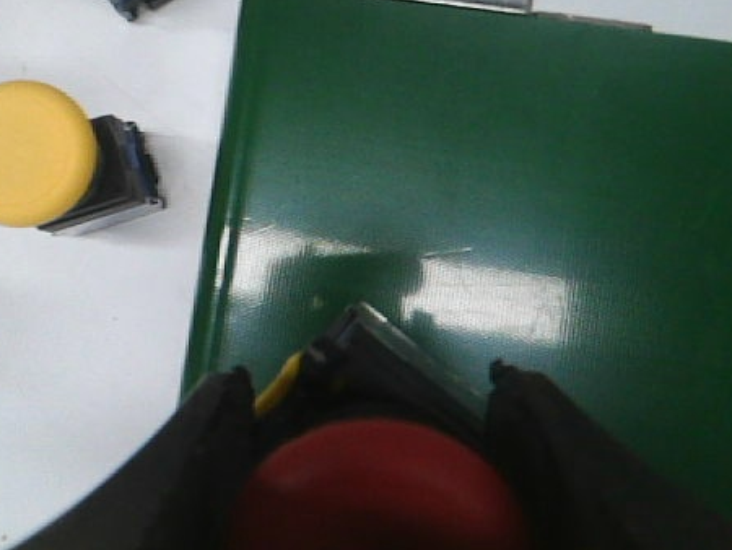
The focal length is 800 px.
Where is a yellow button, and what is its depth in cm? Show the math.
Location: (25, 150)
Edge pixels: (22, 82), (22, 225)
Apparent size = 225 - 82 = 143 px
True size ≈ 3.7 cm
Distance from the camera = focal length × true size / apparent size = 800 × 3.7 / 143 = 20.7 cm
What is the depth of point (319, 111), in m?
0.214
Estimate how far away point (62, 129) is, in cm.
20.7
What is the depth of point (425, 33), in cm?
21.5
